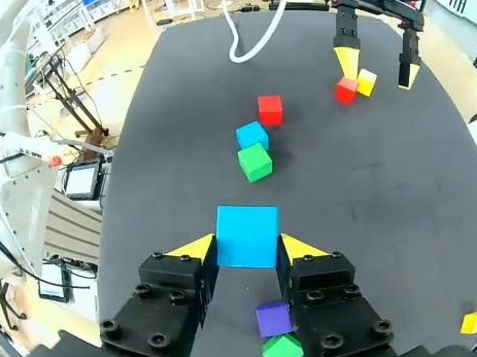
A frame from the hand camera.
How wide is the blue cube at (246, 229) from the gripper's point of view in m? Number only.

0.029

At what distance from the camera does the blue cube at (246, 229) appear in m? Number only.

0.101

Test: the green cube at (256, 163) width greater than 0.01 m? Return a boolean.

true

